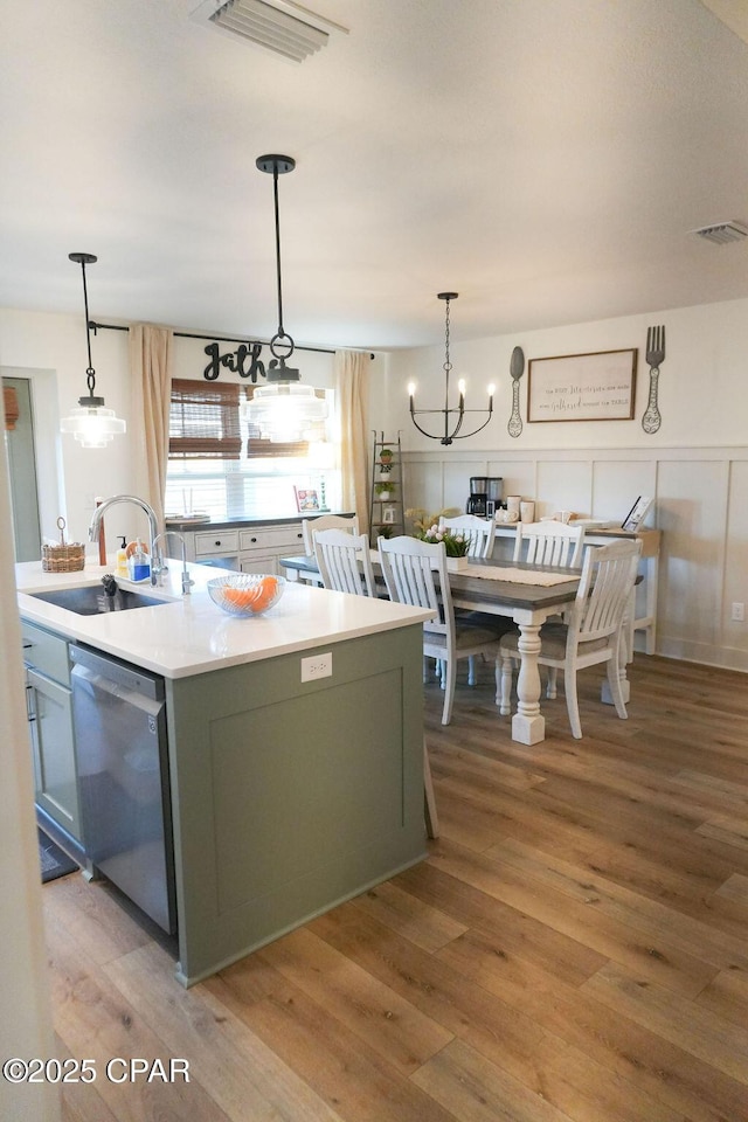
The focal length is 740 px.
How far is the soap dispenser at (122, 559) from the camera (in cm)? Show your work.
Opposite edges: (120, 535), (122, 578)
Real size ≈ 20.4 cm
Size in the image = √((122 − 120)² + (578 − 535)²) = 43 px
Depth = focal length × real size ÷ size in the image = 740 × 20.4 ÷ 43 = 351.1 cm
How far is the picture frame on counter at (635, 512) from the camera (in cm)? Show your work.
Opposite edges: (648, 496), (627, 532)
Real size ≈ 29.3 cm
Size in the image = √((648 − 627)² + (532 − 496)²) = 42 px
Depth = focal length × real size ÷ size in the image = 740 × 29.3 ÷ 42 = 516.2 cm
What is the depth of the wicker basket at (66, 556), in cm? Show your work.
Opposite edges: (42, 558), (85, 557)
Real size ≈ 20.6 cm
Size in the image = √((85 − 42)² + (558 − 557)²) = 43 px
Depth = focal length × real size ÷ size in the image = 740 × 20.6 ÷ 43 = 354.5 cm
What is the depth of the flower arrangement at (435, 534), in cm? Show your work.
Opposite edges: (408, 515), (468, 550)
Real size ≈ 39.8 cm
Size in the image = √((468 − 408)² + (550 − 515)²) = 69 px
Depth = focal length × real size ÷ size in the image = 740 × 39.8 ÷ 69 = 426.8 cm
